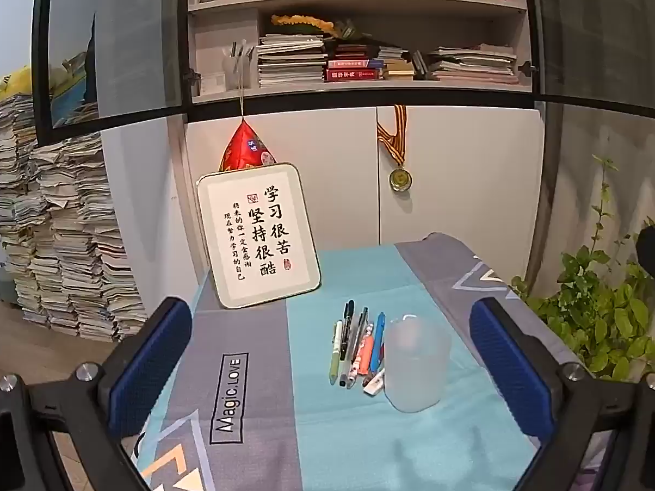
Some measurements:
The estimated width of the framed calligraphy board is 0.19 m.
The straight-line distance between the small table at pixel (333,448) and the teal-and-grey patterned cloth at pixel (360,476) is 0.05 m.
Relative to the camera, the framed calligraphy board sits at a depth of 0.58 m.
The frosted plastic cup at pixel (418,364) and the leafy plant at pixel (605,312) are 0.63 m apart.
Of the medal and the teal-and-grey patterned cloth, the more distant from the viewpoint is the medal.
The leafy plant lies at roughly 0.57 m from the camera.
